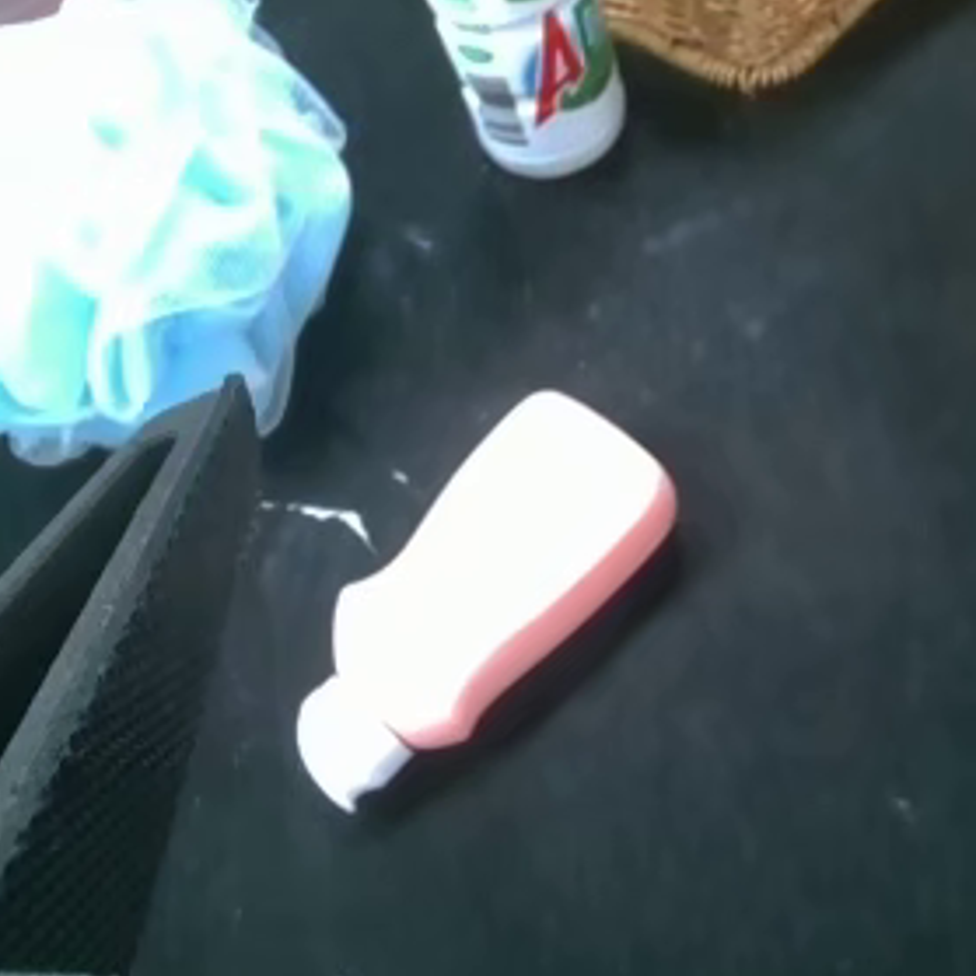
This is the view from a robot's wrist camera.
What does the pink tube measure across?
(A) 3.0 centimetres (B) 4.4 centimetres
(B) 4.4 centimetres
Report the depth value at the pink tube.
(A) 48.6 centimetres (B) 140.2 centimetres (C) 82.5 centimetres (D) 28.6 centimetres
(D) 28.6 centimetres
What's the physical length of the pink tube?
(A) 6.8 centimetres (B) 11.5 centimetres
(B) 11.5 centimetres
